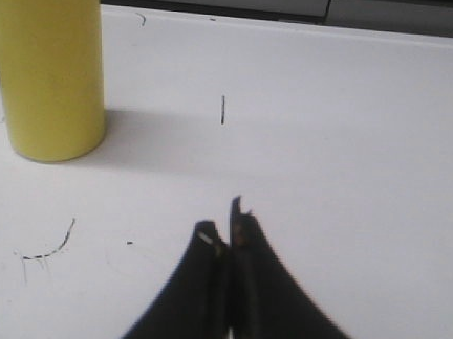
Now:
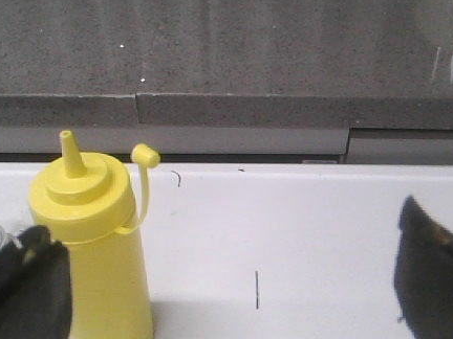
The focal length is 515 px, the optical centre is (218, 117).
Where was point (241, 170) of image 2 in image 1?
[212, 19]
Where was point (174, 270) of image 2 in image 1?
[132, 88]
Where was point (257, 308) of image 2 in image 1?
[222, 123]
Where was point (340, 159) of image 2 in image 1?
[318, 21]
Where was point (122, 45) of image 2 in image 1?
out of view
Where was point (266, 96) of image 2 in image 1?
out of view
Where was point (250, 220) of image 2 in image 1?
[219, 57]
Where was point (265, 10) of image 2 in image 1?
out of view
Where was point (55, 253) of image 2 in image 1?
on the gripper
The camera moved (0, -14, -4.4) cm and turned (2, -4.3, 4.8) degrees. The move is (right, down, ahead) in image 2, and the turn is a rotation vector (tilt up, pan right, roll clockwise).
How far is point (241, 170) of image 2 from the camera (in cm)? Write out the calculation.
In image 1: (212, 19)
Lens distortion: small
Without the rotation = (212, 19) rotated by (-2, 4.3, -4.8) degrees = (243, 37)
Shift in y = 37 - 170 = -133 px
Pixels from centre = 37 - 117 = -80 px
Depth = (focal length × move down - pixels from centre × move ahead) / shift = (515 × (-14) - (-80) × (-4.4)) / (-133) = (-7210 - 352) / (-133) = -7562 / (-133) = 56.9 cm
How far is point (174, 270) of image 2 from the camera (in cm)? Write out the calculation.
In image 1: (132, 88)
Lens distortion: small
Without the rotation = (132, 88) rotated by (-2, 4.3, -4.8) degrees = (170, 112)
Shift in y = 112 - 270 = -158 px
Pixels from centre = 112 - 117 = -5 px
Depth = (focal length × move down - pixels from centre × move ahead) / shift = (515 × (-14) - (-5) × (-4.4)) / (-158) = (-7210 - 22) / (-158) = -7232 / (-158) = 45.8 cm
